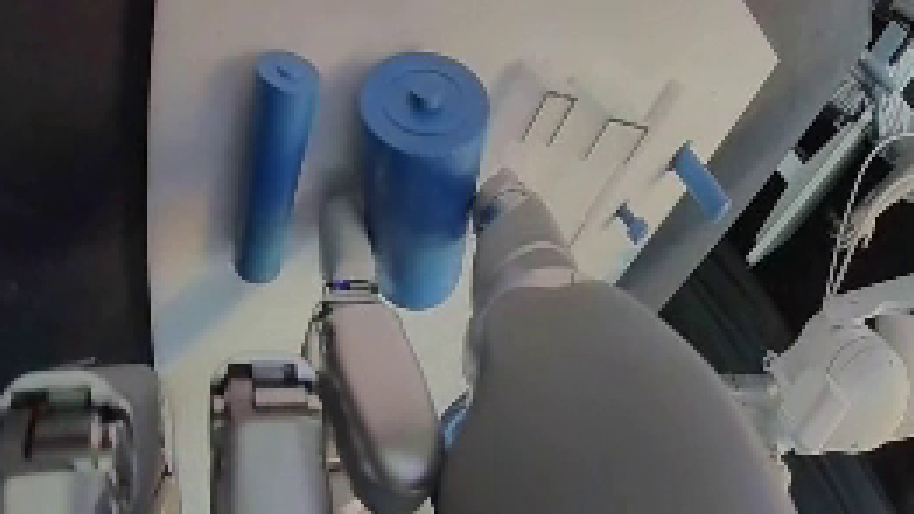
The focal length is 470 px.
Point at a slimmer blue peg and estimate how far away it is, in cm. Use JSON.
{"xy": [271, 166], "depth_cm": 9.8}
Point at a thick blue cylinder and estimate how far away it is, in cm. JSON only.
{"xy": [421, 176], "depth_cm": 10.5}
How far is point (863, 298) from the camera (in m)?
0.315
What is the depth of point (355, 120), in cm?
12.4
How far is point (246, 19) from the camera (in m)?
0.086
